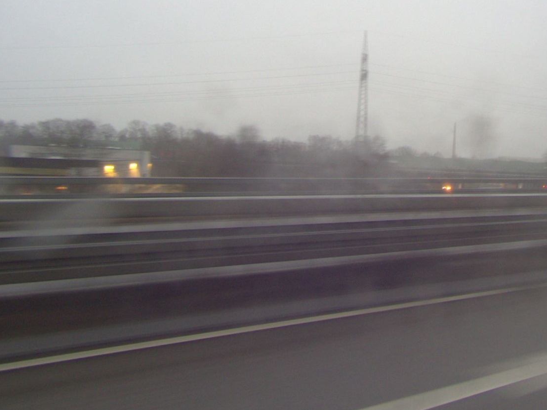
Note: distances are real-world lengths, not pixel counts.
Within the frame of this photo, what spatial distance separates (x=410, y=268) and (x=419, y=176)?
43.9 feet

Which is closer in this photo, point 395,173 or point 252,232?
point 252,232

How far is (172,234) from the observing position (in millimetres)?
5645

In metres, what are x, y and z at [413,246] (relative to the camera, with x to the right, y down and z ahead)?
(2.00, 0.57, 6.85)

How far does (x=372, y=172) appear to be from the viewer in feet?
59.7

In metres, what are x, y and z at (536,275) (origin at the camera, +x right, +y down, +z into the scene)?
(3.88, 1.02, 6.89)

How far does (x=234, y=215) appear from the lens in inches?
230

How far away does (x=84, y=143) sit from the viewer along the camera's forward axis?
131 feet

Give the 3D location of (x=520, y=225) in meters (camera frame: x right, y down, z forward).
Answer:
(4.07, 0.33, 7.70)

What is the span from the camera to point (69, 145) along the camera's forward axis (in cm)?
4042

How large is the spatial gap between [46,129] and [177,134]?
18.3m

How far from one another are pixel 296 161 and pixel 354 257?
50.1m

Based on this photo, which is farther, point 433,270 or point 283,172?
point 283,172

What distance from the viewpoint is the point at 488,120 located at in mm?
26218

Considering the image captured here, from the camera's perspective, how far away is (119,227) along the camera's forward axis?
582cm

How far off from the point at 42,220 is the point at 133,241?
90cm

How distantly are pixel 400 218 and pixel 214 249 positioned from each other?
11.1ft

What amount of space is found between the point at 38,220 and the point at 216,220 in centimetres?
193

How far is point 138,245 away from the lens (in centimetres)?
525

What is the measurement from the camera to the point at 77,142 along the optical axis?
135 feet

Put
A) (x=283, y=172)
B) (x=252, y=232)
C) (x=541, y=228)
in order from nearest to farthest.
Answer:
1. (x=252, y=232)
2. (x=541, y=228)
3. (x=283, y=172)

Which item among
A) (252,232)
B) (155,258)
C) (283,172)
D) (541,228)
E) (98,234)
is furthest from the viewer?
(283,172)

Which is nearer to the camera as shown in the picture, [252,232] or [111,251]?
[111,251]
